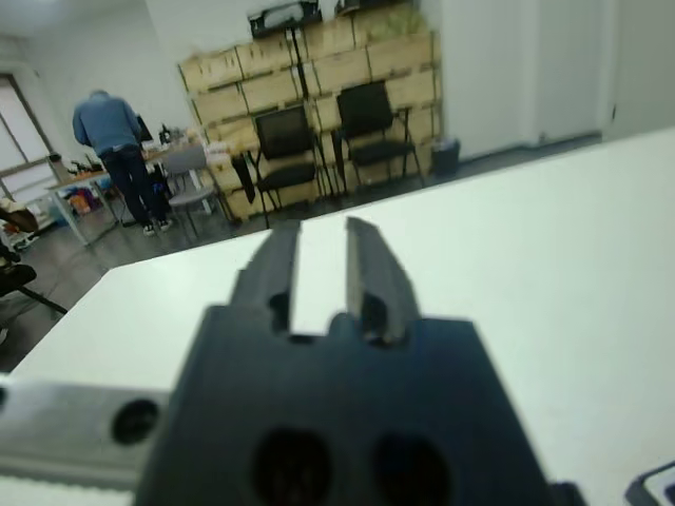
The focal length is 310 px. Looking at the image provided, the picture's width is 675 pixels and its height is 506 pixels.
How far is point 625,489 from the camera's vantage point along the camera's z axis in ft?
0.570

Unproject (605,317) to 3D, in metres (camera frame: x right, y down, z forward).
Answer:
(0.260, 0.058, 0.280)

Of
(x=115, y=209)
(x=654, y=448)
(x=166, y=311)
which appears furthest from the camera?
(x=115, y=209)

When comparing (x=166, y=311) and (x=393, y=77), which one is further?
(x=393, y=77)

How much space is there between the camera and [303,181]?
7.518 feet

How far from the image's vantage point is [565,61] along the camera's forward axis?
2030 mm

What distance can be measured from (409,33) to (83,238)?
3654 mm

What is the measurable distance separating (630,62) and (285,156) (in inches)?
93.05

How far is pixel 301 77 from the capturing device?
2557 millimetres

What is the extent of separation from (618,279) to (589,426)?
18.0 cm

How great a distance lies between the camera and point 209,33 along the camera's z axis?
2.531m

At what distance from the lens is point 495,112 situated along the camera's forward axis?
91.17 inches

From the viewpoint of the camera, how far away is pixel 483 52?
2.127 meters

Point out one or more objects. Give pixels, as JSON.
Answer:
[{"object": "person", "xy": [118, 153]}]

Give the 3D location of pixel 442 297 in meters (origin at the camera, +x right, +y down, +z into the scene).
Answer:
(0.137, 0.049, 0.354)

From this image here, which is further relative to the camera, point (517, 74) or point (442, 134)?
point (442, 134)

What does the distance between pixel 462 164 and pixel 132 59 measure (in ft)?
11.103

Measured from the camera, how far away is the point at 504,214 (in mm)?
464
